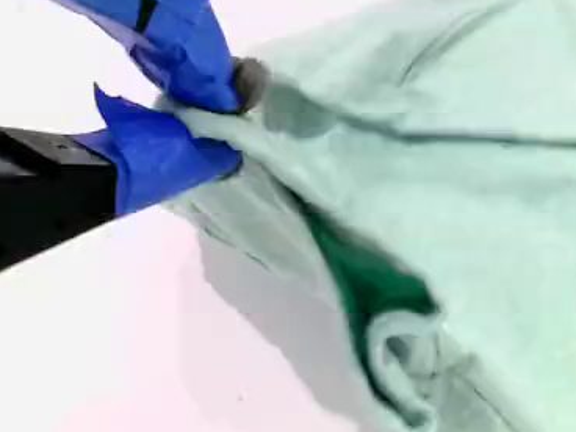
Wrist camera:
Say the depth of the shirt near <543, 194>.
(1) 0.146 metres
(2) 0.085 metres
1
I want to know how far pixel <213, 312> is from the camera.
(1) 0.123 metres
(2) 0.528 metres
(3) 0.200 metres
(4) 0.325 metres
3
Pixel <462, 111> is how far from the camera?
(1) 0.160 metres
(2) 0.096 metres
1
